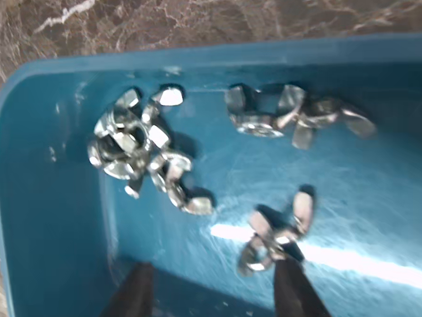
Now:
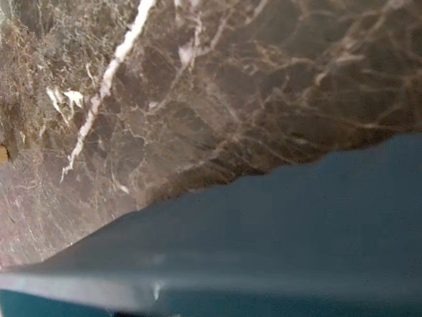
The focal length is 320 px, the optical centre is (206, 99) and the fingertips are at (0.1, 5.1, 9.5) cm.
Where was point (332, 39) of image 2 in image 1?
[378, 6]
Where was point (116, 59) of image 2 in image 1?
out of view
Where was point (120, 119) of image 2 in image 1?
out of view
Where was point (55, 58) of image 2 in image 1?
out of view
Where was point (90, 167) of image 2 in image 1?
[91, 28]
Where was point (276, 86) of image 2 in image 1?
[324, 21]
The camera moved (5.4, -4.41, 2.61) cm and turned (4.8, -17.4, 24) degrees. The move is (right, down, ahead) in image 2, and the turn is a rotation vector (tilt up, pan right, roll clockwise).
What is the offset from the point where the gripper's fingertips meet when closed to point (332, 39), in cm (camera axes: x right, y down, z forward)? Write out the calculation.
Match in image 1: (378, 6)
Lens distortion: small
Corrected for the turn = (378, 6) rotated by (-4.8, 17.4, -24) degrees = (456, -78)
Disparity in x = 456 − 332 = 124 px
Pixels from centre = 456 − 206 = 250 px
Depth = (focal length × move right − pixels from centre × move ahead) ÷ disparity = (320 × 5.4 − 250 × 2.61) ÷ 124 = (1728 − 652.5) ÷ 124 = 1075.5 ÷ 124 = 8.7 cm
Right of the camera = (x − centre x) × depth ÷ focal length = (332 − 206) × 8.7 ÷ 320 = 3.4 cm
Down from the camera = (y − centre y) × depth ÷ focal length = (39 − 99) × 8.7 ÷ 320 = -1.6 cm
From the fingertips = (right, down, depth) − fingertips = (3.4, -1.6, 8.7) − (0.1, 5.1, 9.5) = (3.3, -6.7, -0.8) cm
Would closing now pinch that exact spot? no
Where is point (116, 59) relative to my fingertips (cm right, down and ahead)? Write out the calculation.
Match in image 1: out of view, so can't triangulate
Depth by eye ≈ 14.7 cm
Right of the camera ≈ -4.2 cm
Down from the camera ≈ -1.7 cm
From the fingertips = (right, down, depth) − fingertips = (-4.2, -1.7, 14.7) − (0.1, 5.1, 9.5) = (-4.3, -6.8, 5.2) cm
Would closing now pinch that exact spot? no
